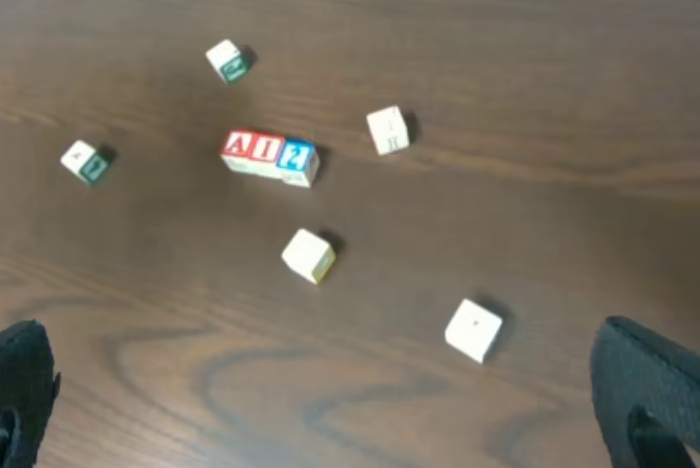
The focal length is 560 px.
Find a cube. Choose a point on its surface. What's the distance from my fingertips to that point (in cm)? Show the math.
Where the fingertips would meet: at (312, 362), depth ≈ 9.5 cm
Cube: at (308, 256), depth ≈ 46.4 cm
Ahead = object depth - fingertip depth = 46.4 - 9.5 = 36.9 cm
Right of the fingertips ≈ -0.3 cm
Down from the fingertips ≈ 4.7 cm
Straight-line distance = √(ahead² + right² + down²) = √(36.9² + (-0.3)² + 4.7²) = 37.2 cm
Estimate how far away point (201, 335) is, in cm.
48.1
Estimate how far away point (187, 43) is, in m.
0.680
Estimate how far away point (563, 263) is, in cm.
44.1
